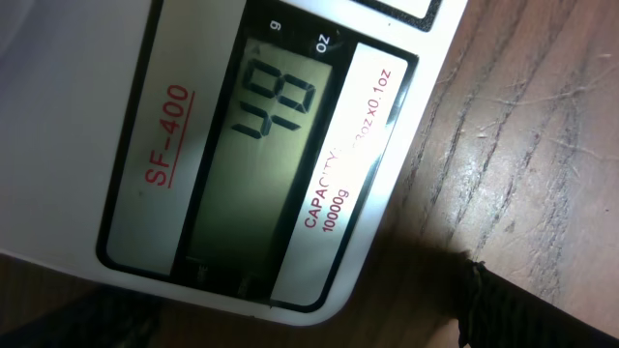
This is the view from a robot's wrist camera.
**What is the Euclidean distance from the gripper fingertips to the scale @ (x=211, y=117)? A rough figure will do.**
2 in

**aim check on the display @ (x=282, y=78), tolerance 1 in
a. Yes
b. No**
b.

